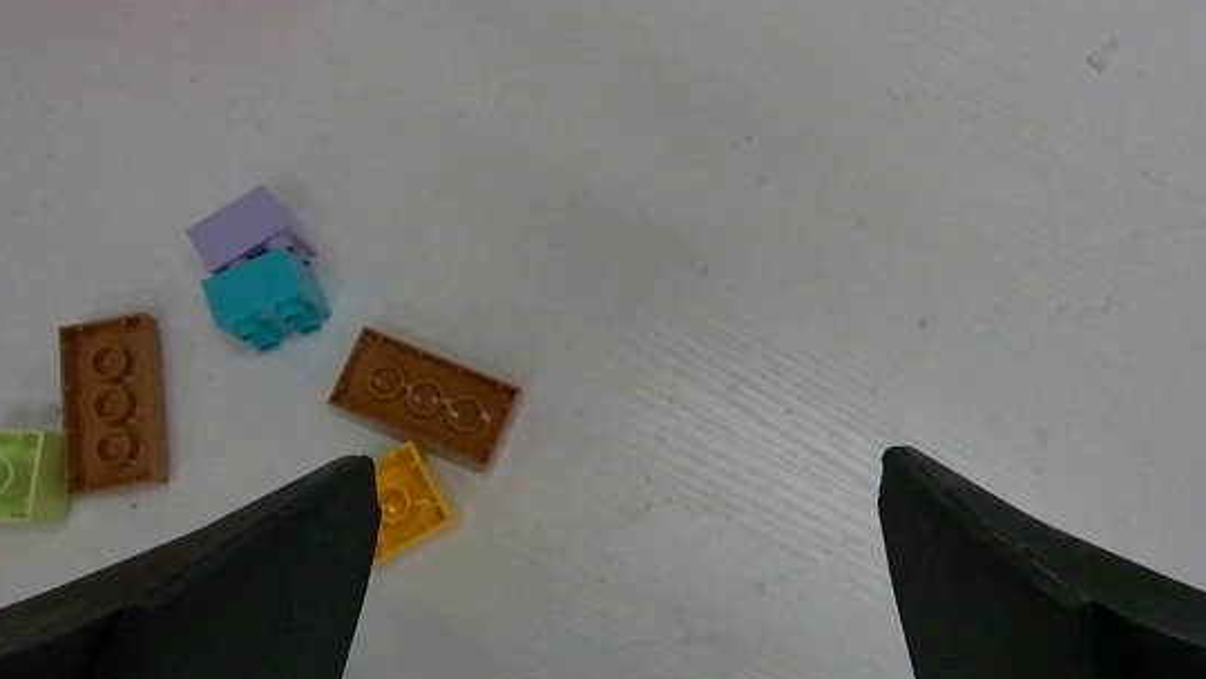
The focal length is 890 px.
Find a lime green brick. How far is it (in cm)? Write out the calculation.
Pixel: (7, 474)
Opposite edges: (4, 432), (4, 521)
Size in pixels = 521 - 432 = 89 px
Actual size ~ 3.1 cm
Distance = focal length * actual size / size in pixels = 890 * 3.1 / 89 = 31.0 cm
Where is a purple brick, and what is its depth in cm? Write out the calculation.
Pixel: (255, 226)
Opposite edges: (209, 267), (292, 217)
Size in pixels = sqrt((292 - 209)**2 + (267 - 217)**2) = 97 px
Actual size ~ 3.3 cm
Distance = focal length * actual size / size in pixels = 890 * 3.3 / 97 = 30.3 cm
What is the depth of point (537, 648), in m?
0.314
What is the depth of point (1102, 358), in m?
0.344
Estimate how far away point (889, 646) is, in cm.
31.7
